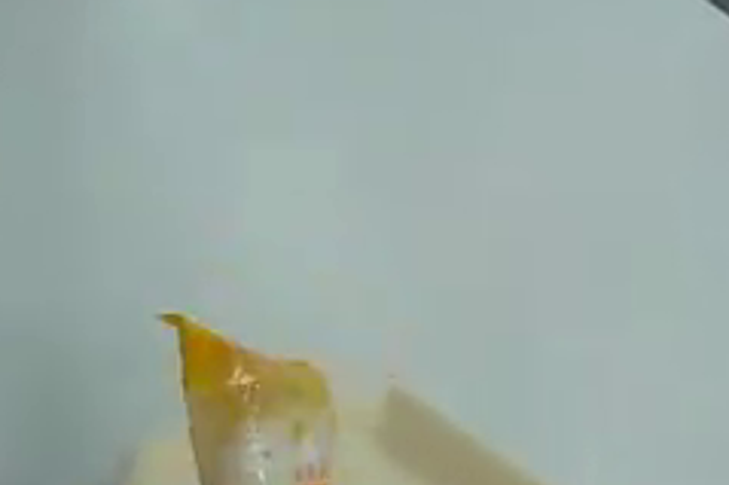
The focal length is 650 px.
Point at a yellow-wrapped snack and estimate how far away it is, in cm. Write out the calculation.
Pixel: (260, 413)
Opposite edges: (199, 480), (327, 466)
Size in pixels = √((327 - 199)² + (480 - 466)²) = 129 px
Physical size ≈ 2.5 cm
Depth = focal length × physical size / size in pixels = 650 × 2.5 / 129 = 12.6 cm
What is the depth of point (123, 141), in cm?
45.3
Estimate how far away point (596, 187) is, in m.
0.459
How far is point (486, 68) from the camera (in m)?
0.580
